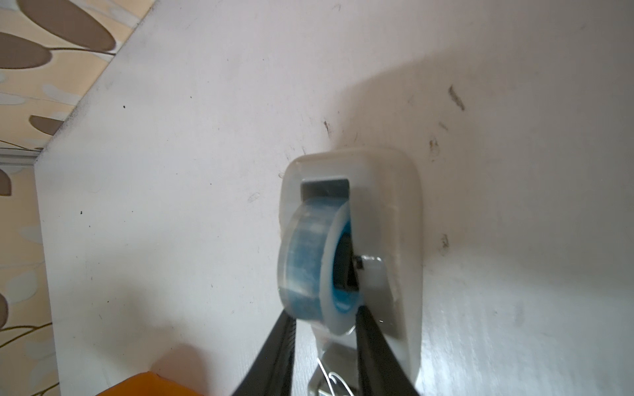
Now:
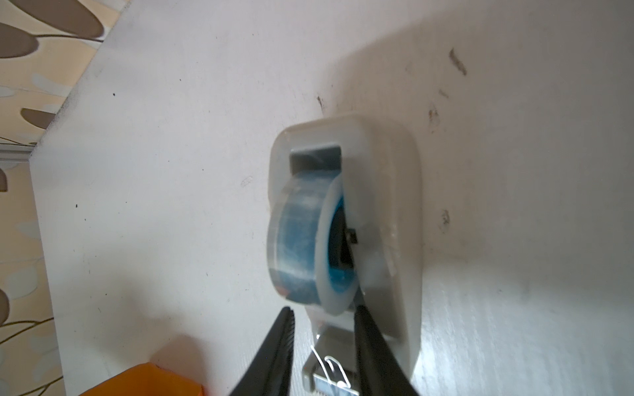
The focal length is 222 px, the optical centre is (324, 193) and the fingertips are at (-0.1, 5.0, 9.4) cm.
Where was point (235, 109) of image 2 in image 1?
[243, 128]
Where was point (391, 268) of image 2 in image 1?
[394, 293]
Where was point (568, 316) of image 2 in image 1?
[560, 339]
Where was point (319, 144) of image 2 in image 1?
[328, 176]
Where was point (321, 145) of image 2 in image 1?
[330, 177]
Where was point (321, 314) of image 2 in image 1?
[325, 333]
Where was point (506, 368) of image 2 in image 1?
[501, 387]
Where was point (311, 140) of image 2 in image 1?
[321, 171]
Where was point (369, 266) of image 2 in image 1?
[373, 290]
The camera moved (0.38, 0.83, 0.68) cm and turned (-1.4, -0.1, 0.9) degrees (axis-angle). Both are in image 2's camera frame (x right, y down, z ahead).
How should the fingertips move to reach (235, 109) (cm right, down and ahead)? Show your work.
Same point in image 1: (243, 128)
Lens distortion: small
With the camera's turn undone = (243, 128) rotated by (1.4, 0.1, -0.9) degrees = (242, 123)
Shift in y = 123 - 109 = 14 px
Pixels from centre = 123 - 193 = -70 px
Depth = (focal length * move down - pixels from centre * move ahead) / shift = (222 * 0.83 - (-70) * 0.68) / 14 = (184.26 - (-47.6)) / 14 = 231.86 / 14 = 16.6 cm
Right of the camera ~ -6.7 cm
Down from the camera ~ -5.9 cm
Offset = (right, down, depth) - fingertips = (-6.7, -5.9, 16.6) - (-0.1, 5.0, 9.4) = (-6.6, -10.9, 7.2) cm
If I closed now, would that point be between the fingertips? no
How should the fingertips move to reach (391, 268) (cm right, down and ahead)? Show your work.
Same point in image 1: (394, 293)
Lens distortion: small
With the camera's turn undone = (394, 293) rotated by (1.4, 0.1, -0.9) degrees = (395, 285)
Shift in y = 285 - 268 = 17 px
Pixels from centre = 285 - 193 = 92 px
Depth = (focal length * move down - pixels from centre * move ahead) / shift = (222 * 0.83 - 92 * 0.68) / 17 = (184.26 - 62.56) / 17 = 121.7 / 17 = 7.2 cm
Right of the camera = (x - centre x) * depth / focal length = (391 - 324) * 7.2 / 222 = 2.2 cm
Down from the camera = (y - centre y) * depth / focal length = (268 - 193) * 7.2 / 222 = 2.4 cm
Offset = (right, down, depth) - fingertips = (2.2, 2.4, 7.2) - (-0.1, 5.0, 9.4) = (2.3, -2.6, -2.2) cm
If I closed now, would that point be between the fingertips? no
